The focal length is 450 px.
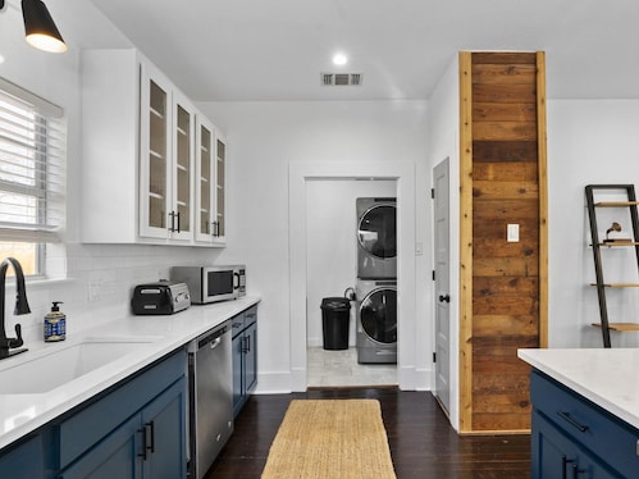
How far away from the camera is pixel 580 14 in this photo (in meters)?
2.59

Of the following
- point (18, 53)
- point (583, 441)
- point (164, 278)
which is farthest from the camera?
point (164, 278)

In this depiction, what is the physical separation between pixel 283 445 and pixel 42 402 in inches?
77.3

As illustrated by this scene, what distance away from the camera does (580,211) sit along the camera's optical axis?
3934 mm

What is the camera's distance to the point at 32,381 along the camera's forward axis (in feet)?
6.06

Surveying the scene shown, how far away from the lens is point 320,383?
4.28 m

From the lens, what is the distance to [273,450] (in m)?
2.83

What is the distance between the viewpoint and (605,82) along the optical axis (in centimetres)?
360

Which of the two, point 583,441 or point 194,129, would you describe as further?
point 194,129

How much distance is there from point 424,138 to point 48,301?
317 centimetres

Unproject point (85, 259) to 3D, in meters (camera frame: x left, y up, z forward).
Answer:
(1.25, -0.11, 2.50)

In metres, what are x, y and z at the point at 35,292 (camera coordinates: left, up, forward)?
(1.26, -0.24, 2.10)

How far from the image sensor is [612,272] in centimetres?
391

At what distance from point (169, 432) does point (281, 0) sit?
7.48 feet

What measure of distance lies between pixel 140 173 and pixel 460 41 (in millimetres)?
2172

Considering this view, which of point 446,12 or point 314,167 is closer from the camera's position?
point 446,12

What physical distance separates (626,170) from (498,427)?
2667 millimetres

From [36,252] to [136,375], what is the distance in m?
0.94

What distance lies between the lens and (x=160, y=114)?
8.97 feet

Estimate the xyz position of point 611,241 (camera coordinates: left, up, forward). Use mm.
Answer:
(-2510, -16, 3692)

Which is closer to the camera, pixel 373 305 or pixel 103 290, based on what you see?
pixel 103 290

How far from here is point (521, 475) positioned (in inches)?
96.3

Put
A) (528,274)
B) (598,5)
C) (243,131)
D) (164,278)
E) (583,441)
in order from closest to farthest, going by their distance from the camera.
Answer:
(583,441) → (598,5) → (528,274) → (164,278) → (243,131)
